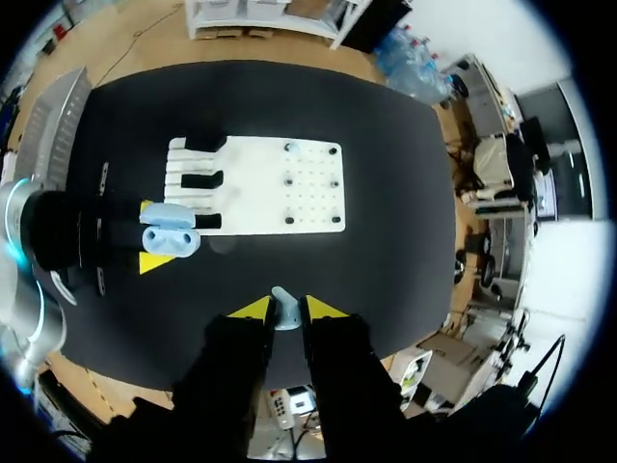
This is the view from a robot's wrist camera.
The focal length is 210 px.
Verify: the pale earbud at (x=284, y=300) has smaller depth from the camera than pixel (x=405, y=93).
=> yes
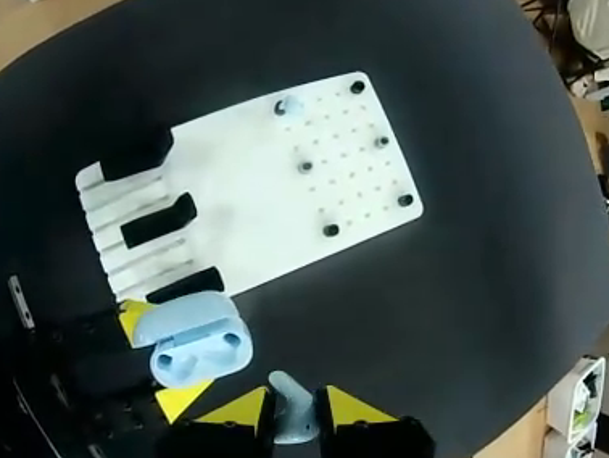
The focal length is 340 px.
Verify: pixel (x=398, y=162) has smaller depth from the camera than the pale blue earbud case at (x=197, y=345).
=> no
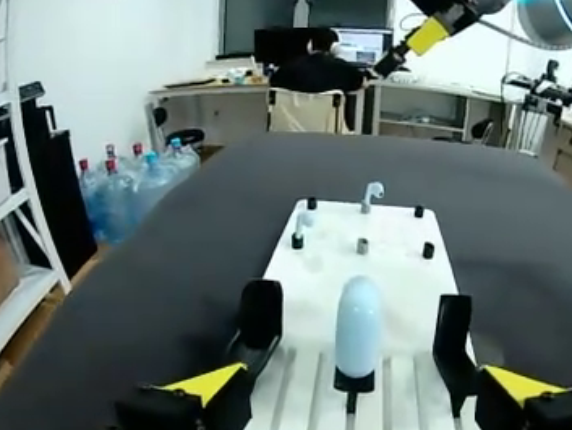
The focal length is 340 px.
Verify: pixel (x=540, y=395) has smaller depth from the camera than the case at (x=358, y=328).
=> yes
